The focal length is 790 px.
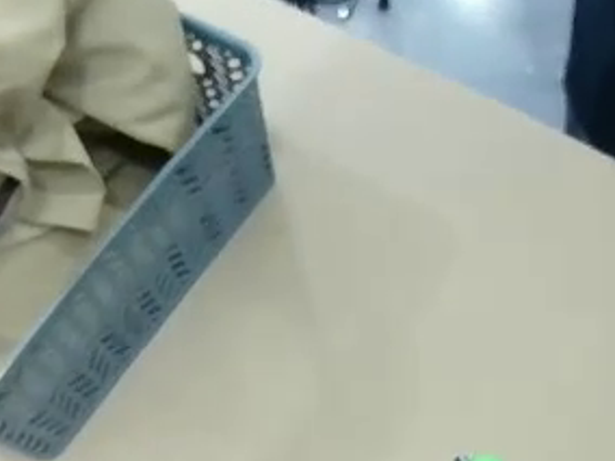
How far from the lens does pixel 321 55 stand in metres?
0.608

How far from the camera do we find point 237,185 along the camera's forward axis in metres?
0.508

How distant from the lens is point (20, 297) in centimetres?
49.0

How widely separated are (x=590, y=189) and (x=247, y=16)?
31.8cm

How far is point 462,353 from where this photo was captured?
1.561 feet

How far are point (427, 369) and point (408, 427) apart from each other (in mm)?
39

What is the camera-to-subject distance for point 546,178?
1.701ft

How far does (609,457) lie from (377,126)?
0.926 feet

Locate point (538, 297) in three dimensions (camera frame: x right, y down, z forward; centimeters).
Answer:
(14.6, 4.2, 48.3)

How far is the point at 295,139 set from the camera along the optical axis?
578 mm

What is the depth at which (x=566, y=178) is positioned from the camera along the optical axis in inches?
20.26

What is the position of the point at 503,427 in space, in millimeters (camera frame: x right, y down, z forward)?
(116, 117, 448)

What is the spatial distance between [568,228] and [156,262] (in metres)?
0.265

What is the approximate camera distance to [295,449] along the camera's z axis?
467 mm

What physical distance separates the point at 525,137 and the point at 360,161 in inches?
4.62

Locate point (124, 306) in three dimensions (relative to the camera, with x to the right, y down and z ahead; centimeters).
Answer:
(-11.1, 4.5, 46.7)

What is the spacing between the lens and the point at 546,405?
448 millimetres

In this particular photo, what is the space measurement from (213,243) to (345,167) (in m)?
0.111
